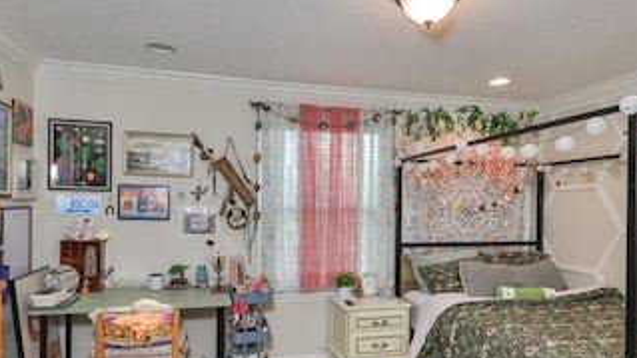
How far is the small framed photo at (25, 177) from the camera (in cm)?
313.5
